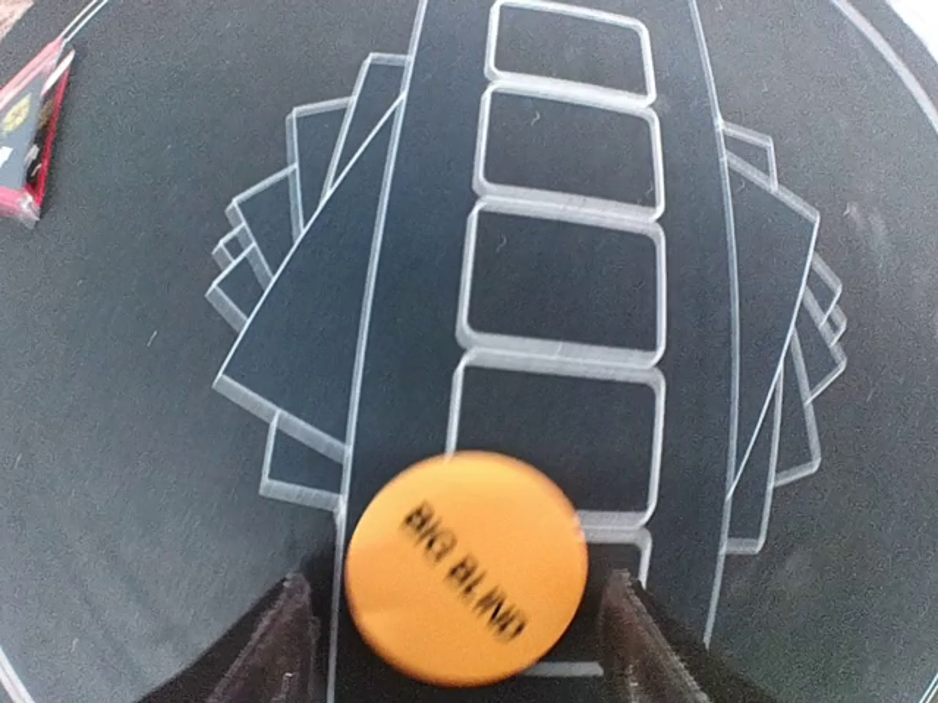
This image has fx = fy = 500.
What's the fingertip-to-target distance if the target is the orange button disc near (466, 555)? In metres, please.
Around 0.019 metres.

